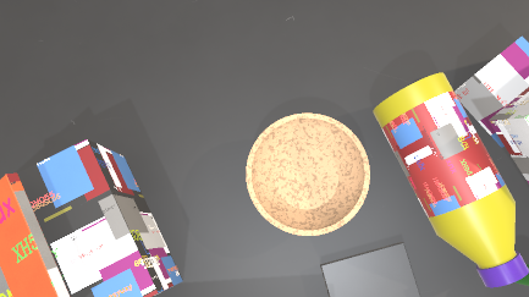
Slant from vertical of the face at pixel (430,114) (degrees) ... 80
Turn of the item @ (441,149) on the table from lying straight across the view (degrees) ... 65
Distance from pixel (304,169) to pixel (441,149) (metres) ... 0.101
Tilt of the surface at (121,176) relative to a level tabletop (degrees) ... 90
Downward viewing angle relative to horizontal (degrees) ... 78
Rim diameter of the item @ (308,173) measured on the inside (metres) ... 0.082
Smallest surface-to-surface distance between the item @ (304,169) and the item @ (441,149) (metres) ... 0.020
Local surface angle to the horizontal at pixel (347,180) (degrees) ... 47
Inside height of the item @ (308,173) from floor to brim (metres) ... 0.022
